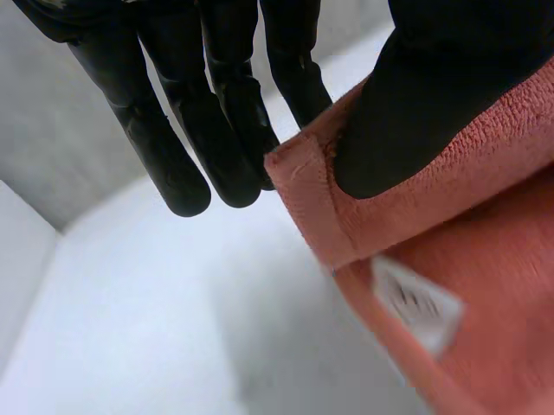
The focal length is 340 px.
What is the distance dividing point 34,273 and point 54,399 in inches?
11.64

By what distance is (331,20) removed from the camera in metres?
0.703

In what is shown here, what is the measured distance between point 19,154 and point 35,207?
0.103m

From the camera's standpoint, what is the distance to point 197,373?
0.806 feet

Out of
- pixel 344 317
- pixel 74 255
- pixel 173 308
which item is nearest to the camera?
pixel 344 317

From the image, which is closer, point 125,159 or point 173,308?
point 173,308

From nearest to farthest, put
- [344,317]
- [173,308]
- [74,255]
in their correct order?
[344,317]
[173,308]
[74,255]

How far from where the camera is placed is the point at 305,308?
0.817 feet

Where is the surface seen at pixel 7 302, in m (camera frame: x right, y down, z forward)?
(-0.356, 0.121, 0.443)

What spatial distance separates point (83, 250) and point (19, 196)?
0.662 ft

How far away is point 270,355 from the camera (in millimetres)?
229

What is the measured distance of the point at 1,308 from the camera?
16.90 inches

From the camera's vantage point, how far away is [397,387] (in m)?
0.179

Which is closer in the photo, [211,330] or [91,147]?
[211,330]

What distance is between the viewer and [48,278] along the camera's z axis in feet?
1.697

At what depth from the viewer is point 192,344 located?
270 millimetres

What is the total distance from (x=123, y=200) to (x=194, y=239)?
1.012 feet

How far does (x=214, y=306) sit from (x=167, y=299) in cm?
6.7

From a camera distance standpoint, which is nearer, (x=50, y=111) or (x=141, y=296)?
(x=141, y=296)

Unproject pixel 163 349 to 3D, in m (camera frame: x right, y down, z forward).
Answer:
(-0.095, 0.116, 0.281)

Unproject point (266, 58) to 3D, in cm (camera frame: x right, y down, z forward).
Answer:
(-2.4, -30.8, 68.5)

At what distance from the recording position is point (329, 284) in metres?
0.259

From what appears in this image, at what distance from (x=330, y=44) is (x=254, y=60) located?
17.1 cm
